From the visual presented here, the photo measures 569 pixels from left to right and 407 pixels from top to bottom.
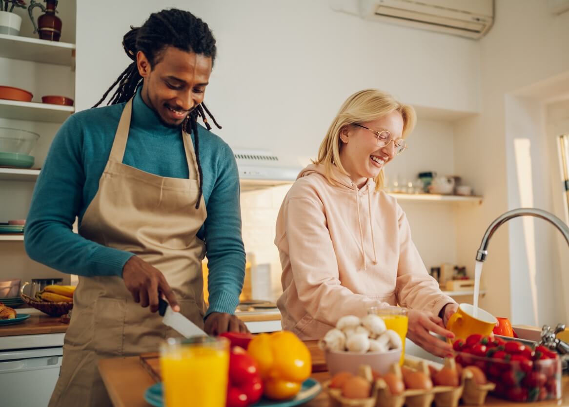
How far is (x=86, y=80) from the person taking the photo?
277cm

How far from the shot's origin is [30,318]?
246 cm

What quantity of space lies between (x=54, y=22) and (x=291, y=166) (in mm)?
1523

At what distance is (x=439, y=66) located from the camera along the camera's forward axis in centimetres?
376

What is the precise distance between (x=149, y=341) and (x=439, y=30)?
337 cm

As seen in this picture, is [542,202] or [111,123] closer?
[111,123]

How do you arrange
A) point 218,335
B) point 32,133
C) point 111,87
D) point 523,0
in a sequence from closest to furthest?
point 218,335 → point 111,87 → point 32,133 → point 523,0

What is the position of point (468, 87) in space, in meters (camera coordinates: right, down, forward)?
(1.40, -0.88, 3.82)

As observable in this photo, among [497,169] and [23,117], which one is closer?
[23,117]

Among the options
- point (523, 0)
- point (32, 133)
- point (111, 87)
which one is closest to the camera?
point (111, 87)

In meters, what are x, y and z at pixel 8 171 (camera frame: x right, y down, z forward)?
(-1.40, -0.16, 2.55)

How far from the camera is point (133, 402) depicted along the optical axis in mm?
767

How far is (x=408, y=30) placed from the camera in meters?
3.70

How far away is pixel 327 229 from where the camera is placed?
1.42m

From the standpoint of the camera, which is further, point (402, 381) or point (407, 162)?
point (407, 162)

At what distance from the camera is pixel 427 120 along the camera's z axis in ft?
13.2

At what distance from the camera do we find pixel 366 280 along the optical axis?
4.79ft

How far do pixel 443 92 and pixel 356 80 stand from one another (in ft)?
2.35

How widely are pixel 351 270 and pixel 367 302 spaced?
11.2 inches

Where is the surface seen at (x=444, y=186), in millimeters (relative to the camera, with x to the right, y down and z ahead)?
(1185, -127, 3725)

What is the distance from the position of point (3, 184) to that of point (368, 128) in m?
2.22

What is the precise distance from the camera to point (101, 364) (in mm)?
1044

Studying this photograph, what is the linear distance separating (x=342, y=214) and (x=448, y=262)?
2.77 meters
